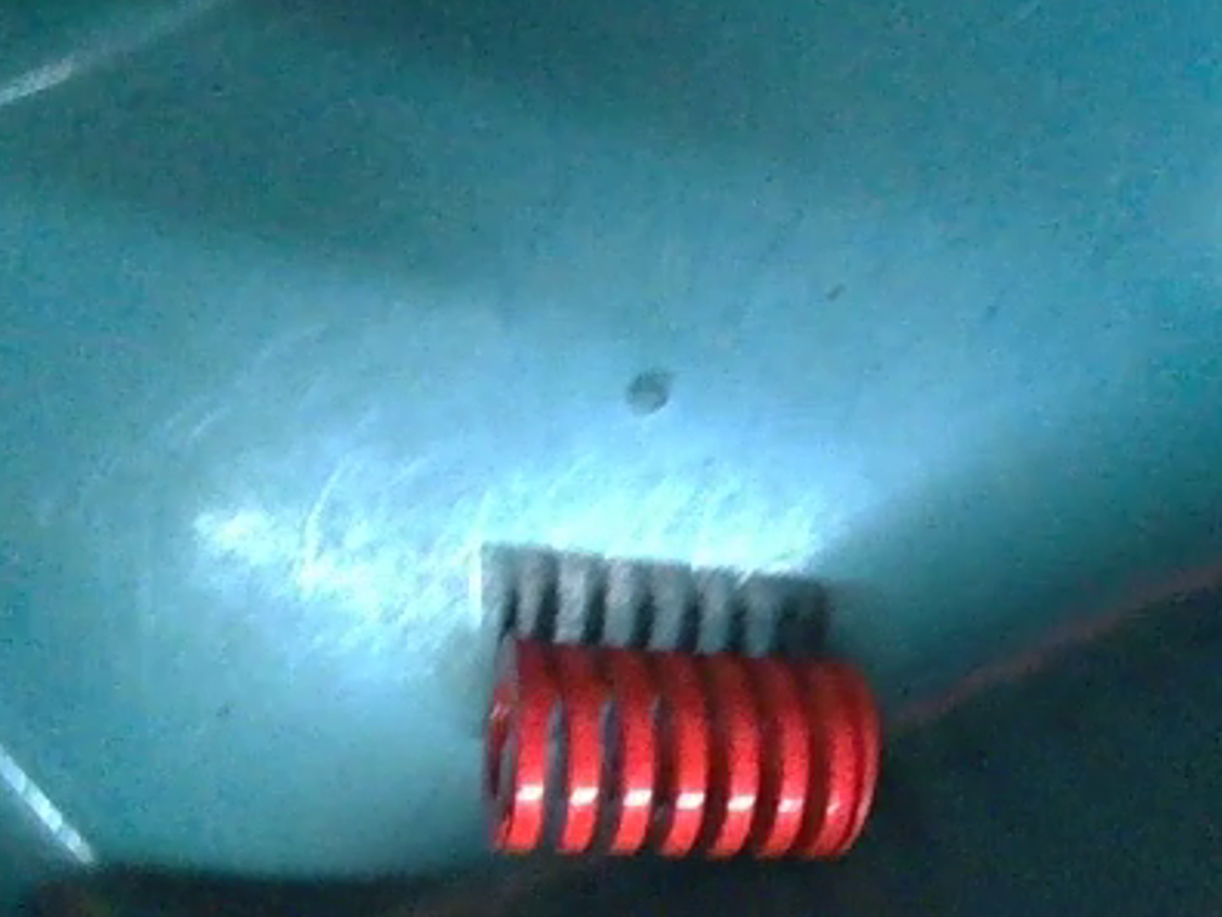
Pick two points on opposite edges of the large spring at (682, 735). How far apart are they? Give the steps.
Actual size ~ 2.8 cm
Edge pixels: (676, 856), (687, 656)
Size in pixels = sqrt((687 - 676)**2 + (856 - 656)**2) = 200 px
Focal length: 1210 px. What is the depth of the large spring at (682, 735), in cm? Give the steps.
Depth = focal length * actual size / size in pixels = 1210 * 2.8 / 200 = 16.9 cm
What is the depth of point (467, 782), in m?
0.186
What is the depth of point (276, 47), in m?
0.139
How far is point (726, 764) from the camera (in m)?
0.163
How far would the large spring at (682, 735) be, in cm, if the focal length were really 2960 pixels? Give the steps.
Depth = focal length * actual size / size in pixels = 2960 * 2.8 / 200 = 41.4 cm
